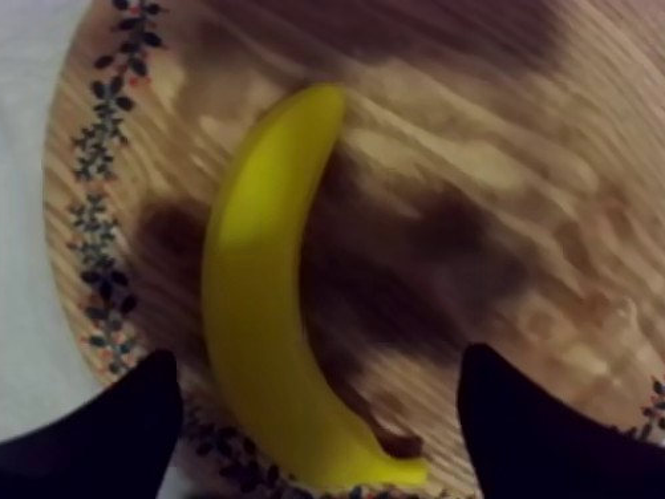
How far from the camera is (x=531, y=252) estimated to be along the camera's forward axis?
0.182m

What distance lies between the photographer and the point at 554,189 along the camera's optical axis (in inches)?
7.02

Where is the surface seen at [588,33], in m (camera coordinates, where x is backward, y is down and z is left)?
(-0.167, -0.083, -0.098)

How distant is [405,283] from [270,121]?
75 mm

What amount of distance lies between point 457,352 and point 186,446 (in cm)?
11.0

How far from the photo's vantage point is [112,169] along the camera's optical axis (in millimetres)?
168

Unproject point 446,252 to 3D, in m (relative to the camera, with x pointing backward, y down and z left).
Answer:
(-0.182, 0.001, -0.041)

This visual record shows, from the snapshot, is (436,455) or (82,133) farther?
(436,455)

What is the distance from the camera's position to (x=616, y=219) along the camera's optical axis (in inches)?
7.09

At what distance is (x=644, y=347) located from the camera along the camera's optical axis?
187mm

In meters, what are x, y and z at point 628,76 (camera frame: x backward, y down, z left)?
(-0.170, -0.068, -0.116)

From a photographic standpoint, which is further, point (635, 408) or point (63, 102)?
point (635, 408)

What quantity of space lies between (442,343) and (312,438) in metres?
0.060

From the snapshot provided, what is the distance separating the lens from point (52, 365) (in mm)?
186

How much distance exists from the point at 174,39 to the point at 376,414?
15.7 centimetres

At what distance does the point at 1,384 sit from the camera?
0.614 ft

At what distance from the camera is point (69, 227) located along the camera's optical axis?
169 millimetres

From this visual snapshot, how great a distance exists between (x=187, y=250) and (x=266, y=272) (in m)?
0.041

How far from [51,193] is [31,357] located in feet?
0.236

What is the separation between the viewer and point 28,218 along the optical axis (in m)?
0.176

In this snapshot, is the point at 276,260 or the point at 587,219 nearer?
the point at 276,260
